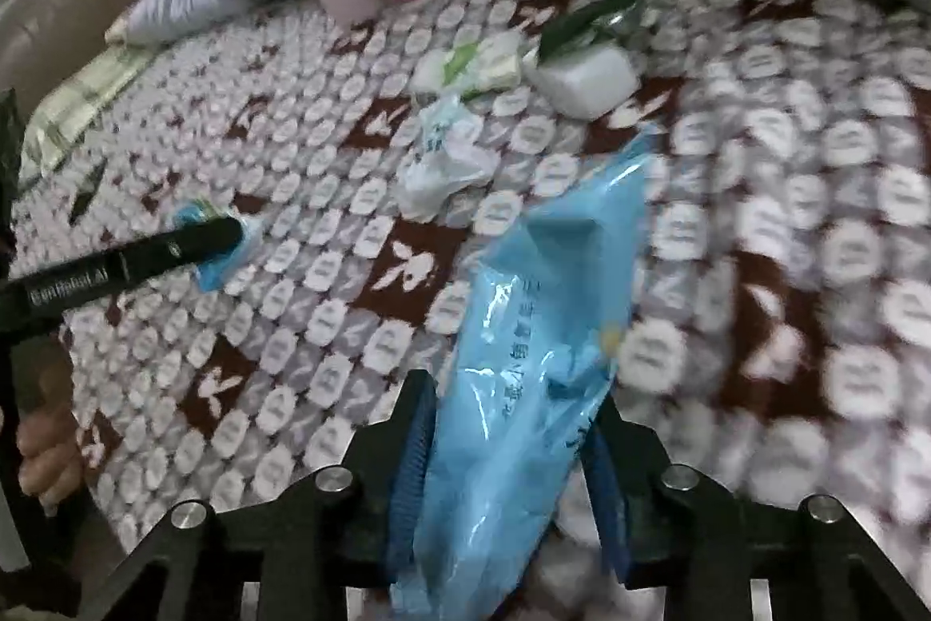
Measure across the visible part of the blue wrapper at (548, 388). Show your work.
Actual size ~ 3.5 cm
Edge pixels: (454, 364), (601, 402)
Size in the image = sqrt((601 - 454)**2 + (402 - 364)**2) = 152 px
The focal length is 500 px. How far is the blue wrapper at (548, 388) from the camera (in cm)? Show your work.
Distance from the camera = focal length * actual size / size in the image = 500 * 3.5 / 152 = 11.5 cm
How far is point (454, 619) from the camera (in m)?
0.09
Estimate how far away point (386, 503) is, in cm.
7.4
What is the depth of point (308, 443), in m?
0.21
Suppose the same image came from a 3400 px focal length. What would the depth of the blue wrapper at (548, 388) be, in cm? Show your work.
Distance from the camera = focal length * actual size / size in the image = 3400 * 3.5 / 152 = 78.3 cm
